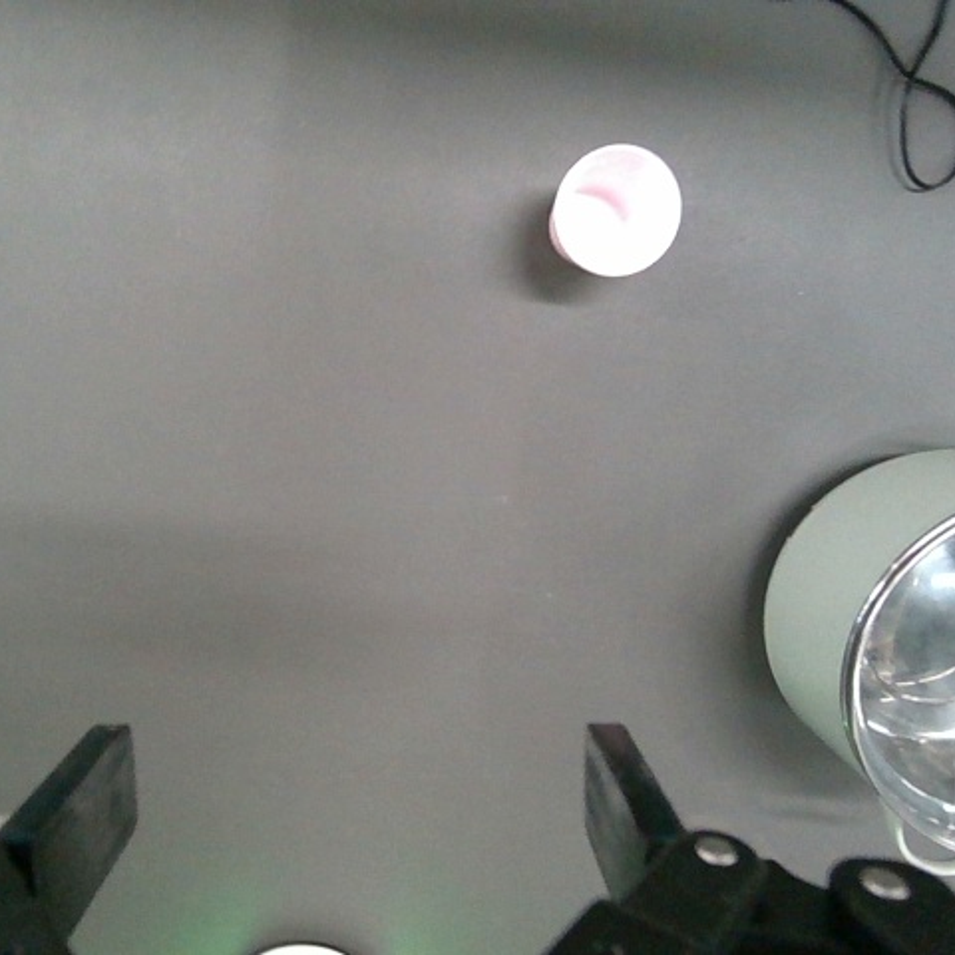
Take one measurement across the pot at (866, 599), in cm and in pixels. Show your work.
Physical span ≈ 24.1 cm
Edges: (895, 458), (895, 820)
Span in the image = 820 - 458 = 362 px
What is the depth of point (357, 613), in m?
0.604
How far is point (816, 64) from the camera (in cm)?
52.3
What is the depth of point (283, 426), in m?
0.576
